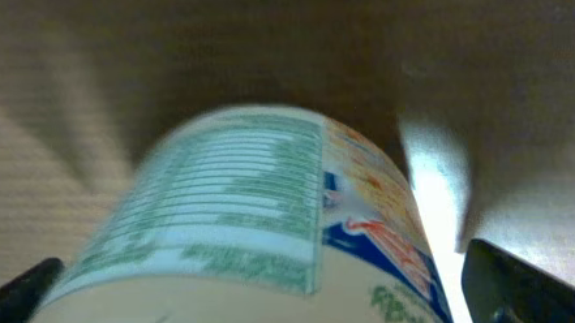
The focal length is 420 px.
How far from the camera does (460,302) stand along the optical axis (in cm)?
9.1

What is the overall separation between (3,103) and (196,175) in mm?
67

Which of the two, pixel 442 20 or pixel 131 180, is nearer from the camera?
pixel 442 20

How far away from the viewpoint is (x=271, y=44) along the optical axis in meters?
0.087

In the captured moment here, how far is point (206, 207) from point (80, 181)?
0.216 feet

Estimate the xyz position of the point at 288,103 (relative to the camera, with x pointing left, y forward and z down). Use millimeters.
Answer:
(0, 93, -13)

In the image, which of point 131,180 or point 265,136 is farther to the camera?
point 131,180

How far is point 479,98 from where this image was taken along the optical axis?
0.290ft

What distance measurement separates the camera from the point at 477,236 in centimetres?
10.6

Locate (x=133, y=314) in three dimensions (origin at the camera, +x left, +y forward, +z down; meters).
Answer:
(0.018, 0.050, 0.018)

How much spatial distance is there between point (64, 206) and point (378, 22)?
9.8 centimetres

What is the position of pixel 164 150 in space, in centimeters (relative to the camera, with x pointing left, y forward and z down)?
(2.9, 9.8, -0.3)

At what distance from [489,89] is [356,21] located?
30 mm

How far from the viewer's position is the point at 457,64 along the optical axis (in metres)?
0.085

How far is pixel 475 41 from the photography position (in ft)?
0.271

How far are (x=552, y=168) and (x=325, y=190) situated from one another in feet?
0.186

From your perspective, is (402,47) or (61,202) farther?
(61,202)

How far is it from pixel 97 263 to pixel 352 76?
60 millimetres

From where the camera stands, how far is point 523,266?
80mm

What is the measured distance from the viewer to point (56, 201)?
0.383 feet

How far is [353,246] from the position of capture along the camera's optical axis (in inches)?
2.41
